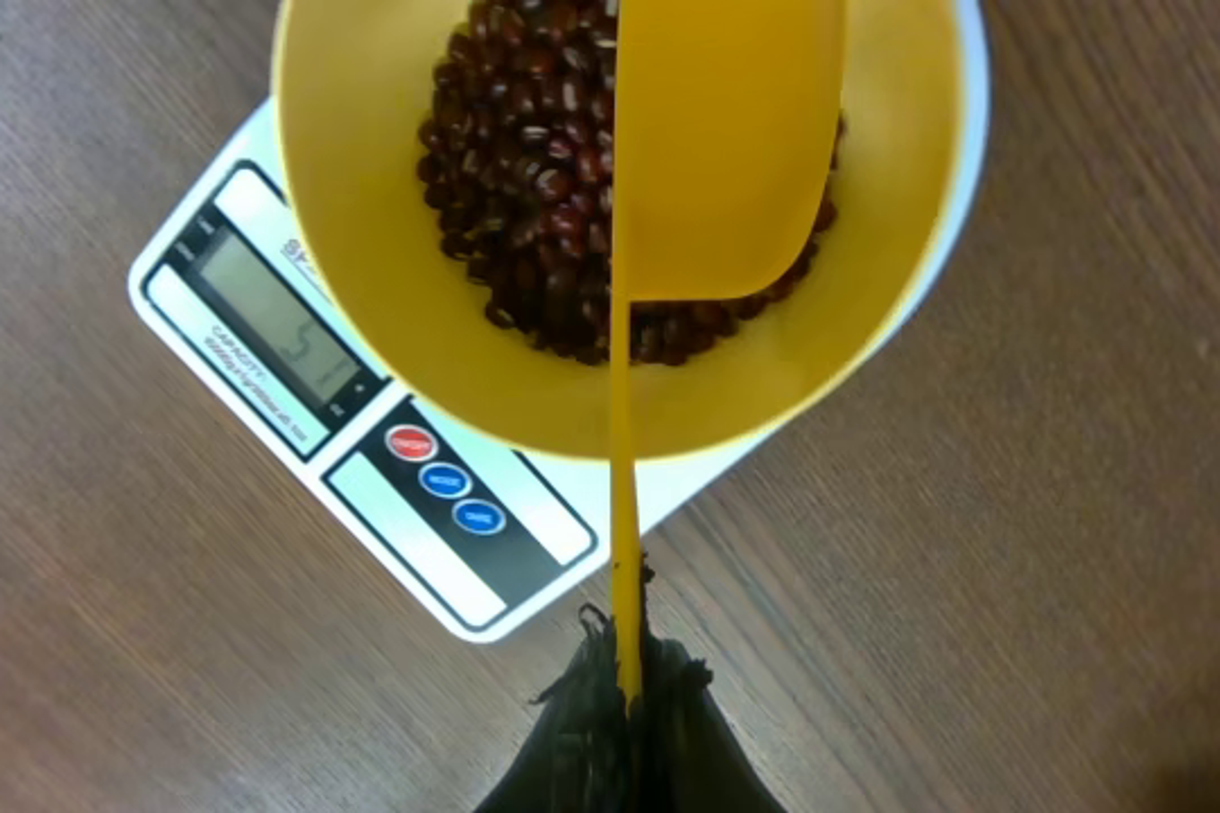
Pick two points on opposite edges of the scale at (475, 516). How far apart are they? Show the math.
Physical size ≈ 15.2 cm
Opposite edges: (190, 192), (560, 595)
Size in pixels = √((560 - 190)² + (595 - 192)²) = 547 px
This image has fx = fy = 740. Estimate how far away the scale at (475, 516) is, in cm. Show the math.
Distance = focal length × physical size / size in pixels = 740 × 15.2 / 547 = 20.6 cm
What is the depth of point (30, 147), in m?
0.21
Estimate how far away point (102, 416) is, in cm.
23.5
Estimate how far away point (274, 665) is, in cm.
25.3
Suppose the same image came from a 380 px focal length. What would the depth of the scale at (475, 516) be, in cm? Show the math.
Distance = focal length × physical size / size in pixels = 380 × 15.2 / 547 = 10.6 cm
